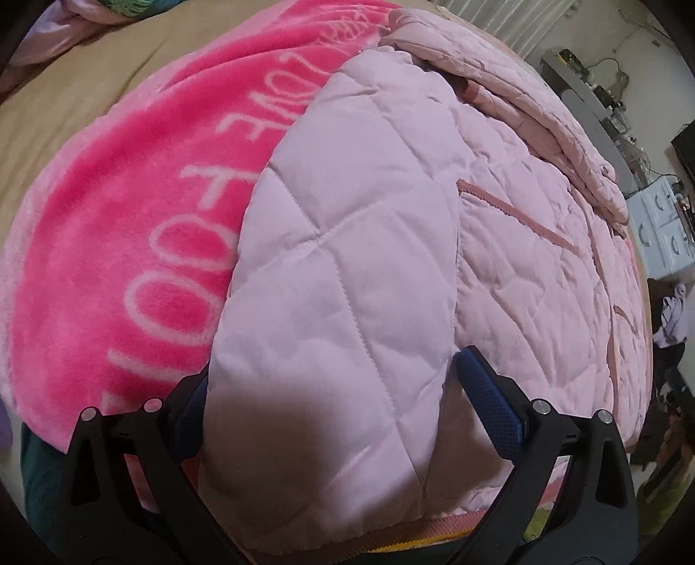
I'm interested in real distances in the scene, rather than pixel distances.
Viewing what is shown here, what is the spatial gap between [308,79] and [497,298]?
210 millimetres

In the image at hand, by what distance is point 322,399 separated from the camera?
68 mm

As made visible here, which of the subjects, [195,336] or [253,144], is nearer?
[195,336]

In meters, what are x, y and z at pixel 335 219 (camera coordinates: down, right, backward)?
(-0.019, -0.004, -0.088)

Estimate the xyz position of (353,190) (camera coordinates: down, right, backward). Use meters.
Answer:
(-0.032, 0.003, -0.094)

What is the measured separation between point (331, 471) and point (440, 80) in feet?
0.975

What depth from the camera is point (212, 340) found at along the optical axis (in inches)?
3.71

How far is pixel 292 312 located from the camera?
7.4 centimetres

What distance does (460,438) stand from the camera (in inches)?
3.50

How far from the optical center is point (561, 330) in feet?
0.370

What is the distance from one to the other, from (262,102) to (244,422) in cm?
18.4

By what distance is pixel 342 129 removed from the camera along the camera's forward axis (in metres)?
0.109

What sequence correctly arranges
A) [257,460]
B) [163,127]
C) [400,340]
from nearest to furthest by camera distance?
[257,460], [400,340], [163,127]

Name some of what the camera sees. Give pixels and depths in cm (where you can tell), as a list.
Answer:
- pale pink quilted jacket (348, 261): 8.3 cm
- chest (660, 226)
- bright pink lettered blanket (130, 217): 9.7 cm

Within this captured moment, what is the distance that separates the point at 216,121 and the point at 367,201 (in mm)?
116

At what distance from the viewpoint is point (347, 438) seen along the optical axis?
68mm

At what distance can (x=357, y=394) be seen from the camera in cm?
7.2

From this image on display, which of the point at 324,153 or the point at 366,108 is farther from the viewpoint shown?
the point at 366,108
